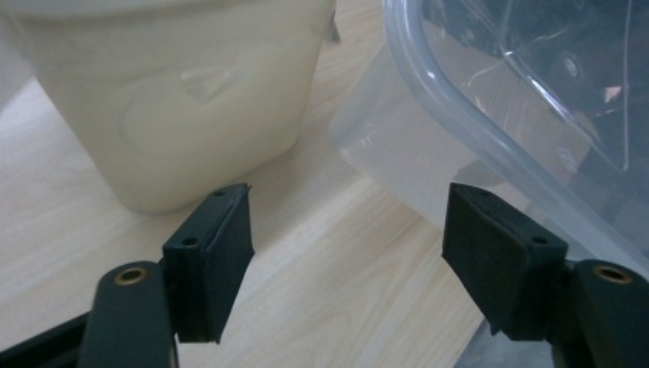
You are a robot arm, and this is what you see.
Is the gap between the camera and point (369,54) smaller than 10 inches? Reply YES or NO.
NO.
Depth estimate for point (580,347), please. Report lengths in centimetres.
Roughly 6.0 centimetres.
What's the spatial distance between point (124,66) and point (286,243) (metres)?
Roughly 0.137 metres.
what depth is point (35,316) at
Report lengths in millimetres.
Roughly 171 millimetres.
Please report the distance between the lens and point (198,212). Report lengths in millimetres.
Roughly 83 millimetres.
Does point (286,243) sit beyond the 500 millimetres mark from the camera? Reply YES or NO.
NO.
